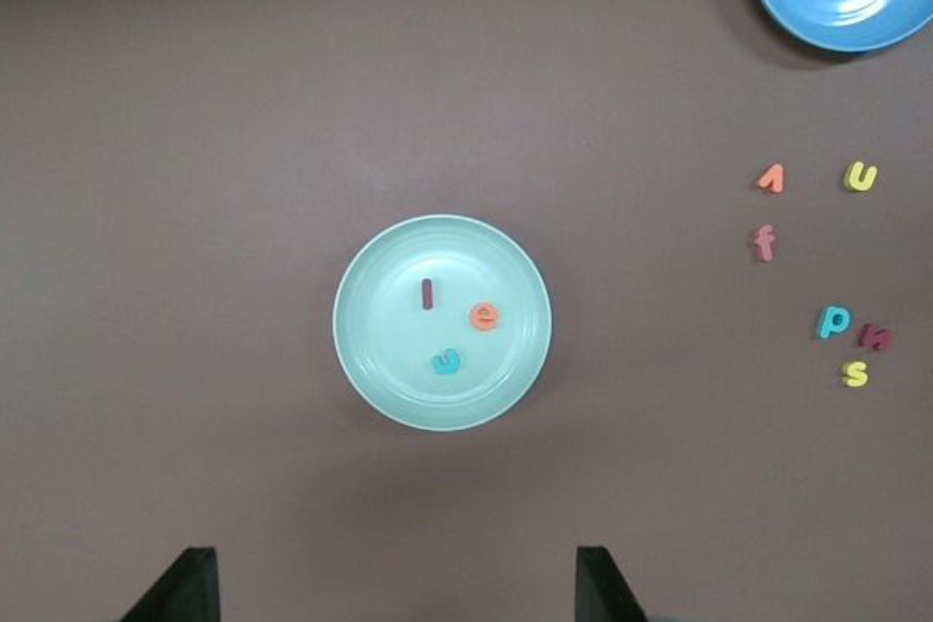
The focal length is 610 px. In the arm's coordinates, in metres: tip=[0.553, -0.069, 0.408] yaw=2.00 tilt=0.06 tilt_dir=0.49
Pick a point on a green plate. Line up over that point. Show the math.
Green plate: at (441, 314)
Where the gripper would land: (425, 332)
Gap right in the image ≈ 0.015 m
Gap up in the image ≈ 0.016 m
Image right, in the arm's axes = (cos(yaw), sin(yaw)) = (cos(2.00), sin(2.00)) = (-0.416, 0.909)
Image up, in the arm's axes = (-sin(yaw), cos(yaw)) = (-0.909, -0.416)
Move = gap right × image right + gap up × image up = 0.015 × (-0.416, 0.909) + 0.016 × (-0.909, -0.416) = (-0.021, 0.007) m
Target = tip + move = (0.553, -0.069) + (-0.021, 0.007) = (0.532, -0.062) m
Length of the move = √((-0.021)² + 0.007²) = 0.022 m
Lined up before moving (within 0.02 m)? 0.022 ≥ 0.02, so no
